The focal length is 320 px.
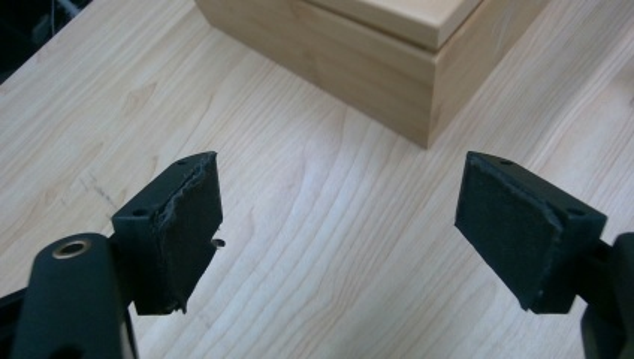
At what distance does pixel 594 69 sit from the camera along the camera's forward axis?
0.612 ft

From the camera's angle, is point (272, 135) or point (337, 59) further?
point (272, 135)

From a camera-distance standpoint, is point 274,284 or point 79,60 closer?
point 274,284

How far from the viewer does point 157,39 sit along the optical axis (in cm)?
30.5

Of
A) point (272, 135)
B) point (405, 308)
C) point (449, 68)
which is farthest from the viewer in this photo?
point (272, 135)

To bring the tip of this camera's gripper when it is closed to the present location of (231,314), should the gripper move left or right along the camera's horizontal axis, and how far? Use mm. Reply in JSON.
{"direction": "left", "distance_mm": 59}

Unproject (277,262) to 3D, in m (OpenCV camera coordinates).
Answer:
(-0.022, 0.049, 0.189)

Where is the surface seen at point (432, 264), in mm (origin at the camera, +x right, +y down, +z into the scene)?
(61, 44, 168)

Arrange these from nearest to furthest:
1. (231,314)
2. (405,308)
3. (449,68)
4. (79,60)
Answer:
(449,68) → (405,308) → (231,314) → (79,60)

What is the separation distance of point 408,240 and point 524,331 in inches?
2.54

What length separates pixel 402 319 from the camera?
0.528ft

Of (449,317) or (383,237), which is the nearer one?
(449,317)

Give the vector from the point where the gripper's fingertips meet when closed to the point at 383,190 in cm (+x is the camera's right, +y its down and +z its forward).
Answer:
(2.9, 0.0, 7.7)

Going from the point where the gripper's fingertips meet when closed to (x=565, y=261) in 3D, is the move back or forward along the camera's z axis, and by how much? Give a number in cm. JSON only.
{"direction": "back", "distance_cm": 5.8}

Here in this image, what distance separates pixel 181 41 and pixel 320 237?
23.0 centimetres

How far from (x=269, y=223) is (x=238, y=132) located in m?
0.08

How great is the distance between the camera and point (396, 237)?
0.18 m

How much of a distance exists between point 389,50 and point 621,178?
135mm

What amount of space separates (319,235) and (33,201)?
0.792 ft

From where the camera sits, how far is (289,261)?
18.7cm

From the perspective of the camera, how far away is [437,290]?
162mm

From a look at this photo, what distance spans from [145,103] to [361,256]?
22.1 centimetres

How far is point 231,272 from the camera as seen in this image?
19.3cm

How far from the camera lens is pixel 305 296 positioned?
0.18m

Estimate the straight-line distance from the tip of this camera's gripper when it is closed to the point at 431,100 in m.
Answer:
0.07

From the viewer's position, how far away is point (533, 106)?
0.613ft

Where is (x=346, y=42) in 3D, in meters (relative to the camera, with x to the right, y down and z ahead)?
(0.015, -0.068, 0.162)
